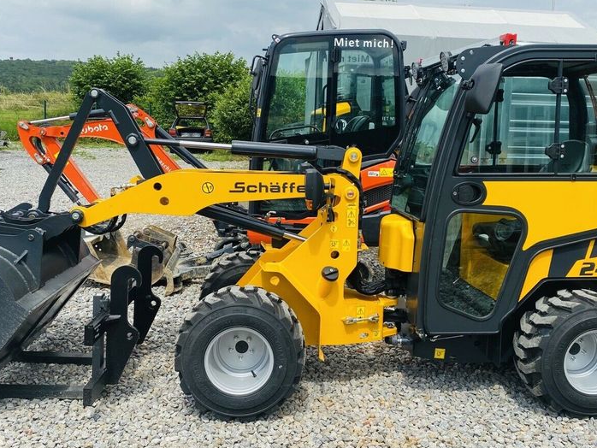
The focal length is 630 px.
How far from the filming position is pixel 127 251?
6633mm

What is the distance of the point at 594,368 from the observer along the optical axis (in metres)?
3.87

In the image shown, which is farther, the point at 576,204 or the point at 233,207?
the point at 233,207

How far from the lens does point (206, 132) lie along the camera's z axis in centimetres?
2057

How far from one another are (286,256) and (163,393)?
1167mm

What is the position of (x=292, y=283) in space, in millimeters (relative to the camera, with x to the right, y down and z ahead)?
(-39, 367, 3939)

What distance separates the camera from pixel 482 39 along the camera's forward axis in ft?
44.3

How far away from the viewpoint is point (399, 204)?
434cm

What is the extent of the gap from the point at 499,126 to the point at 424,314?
1.20m

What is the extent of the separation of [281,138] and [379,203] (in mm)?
1258

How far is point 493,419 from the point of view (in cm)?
381

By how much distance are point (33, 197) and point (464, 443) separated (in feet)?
35.7

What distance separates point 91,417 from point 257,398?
981mm

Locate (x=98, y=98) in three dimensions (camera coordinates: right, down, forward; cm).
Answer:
(-128, -80, 402)

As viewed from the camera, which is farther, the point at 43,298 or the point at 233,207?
the point at 233,207

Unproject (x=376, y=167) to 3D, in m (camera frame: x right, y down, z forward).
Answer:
(0.84, -0.61, 6.72)

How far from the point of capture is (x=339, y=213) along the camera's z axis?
3.89 m

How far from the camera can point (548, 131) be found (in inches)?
144

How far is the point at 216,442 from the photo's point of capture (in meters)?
3.51

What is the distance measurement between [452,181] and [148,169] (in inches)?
72.9
